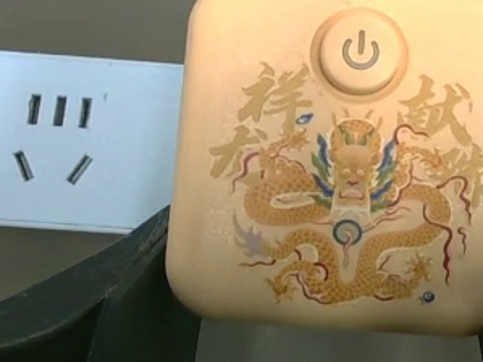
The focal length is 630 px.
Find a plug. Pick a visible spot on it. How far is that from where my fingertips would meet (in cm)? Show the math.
Where the fingertips would meet: at (338, 208), depth ~ 14.9 cm
Plug: at (47, 141), depth ~ 14.8 cm
Forward = object depth - fingertip depth = 14.8 - 14.9 = -0.1 cm
Right of the fingertips ~ -6.9 cm
Down from the fingertips ~ -1.6 cm
Total distance = sqrt(forward**2 + right**2 + down**2) = sqrt((-0.1)**2 + (-6.9)**2 + (-1.6)**2) = 7.1 cm
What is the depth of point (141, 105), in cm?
15.3
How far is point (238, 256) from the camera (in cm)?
9.6
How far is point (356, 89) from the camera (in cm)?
9.8
